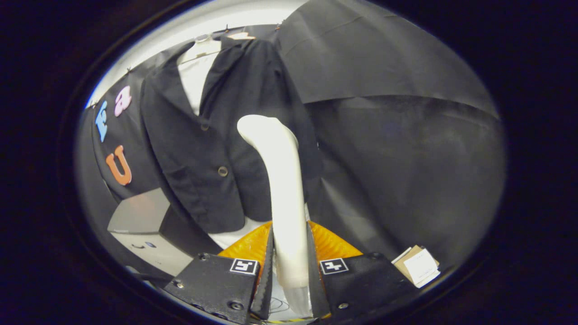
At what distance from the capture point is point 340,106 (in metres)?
0.50

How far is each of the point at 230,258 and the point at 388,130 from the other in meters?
0.53

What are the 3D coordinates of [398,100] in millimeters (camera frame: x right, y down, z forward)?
(336, -234, 325)

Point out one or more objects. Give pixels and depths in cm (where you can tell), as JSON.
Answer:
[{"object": "dark jacket", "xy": [216, 135]}, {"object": "white garment steamer", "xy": [282, 189], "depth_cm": 12.5}]

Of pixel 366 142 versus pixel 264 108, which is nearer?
pixel 264 108

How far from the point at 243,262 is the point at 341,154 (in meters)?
0.63

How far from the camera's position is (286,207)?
11.9 cm

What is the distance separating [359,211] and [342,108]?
1.928 feet

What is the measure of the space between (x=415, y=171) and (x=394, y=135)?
0.543 feet

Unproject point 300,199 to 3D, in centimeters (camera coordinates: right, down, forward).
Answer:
(0.6, 3.6, 12.6)

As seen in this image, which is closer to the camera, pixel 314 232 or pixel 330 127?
pixel 314 232

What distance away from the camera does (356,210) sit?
2.282 feet

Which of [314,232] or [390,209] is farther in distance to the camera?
[390,209]

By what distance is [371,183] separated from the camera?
21.39 inches

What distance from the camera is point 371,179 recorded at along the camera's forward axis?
0.54 m

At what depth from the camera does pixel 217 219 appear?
34.4 centimetres

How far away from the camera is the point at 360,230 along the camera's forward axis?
65.3cm

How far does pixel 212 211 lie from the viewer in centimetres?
33.7
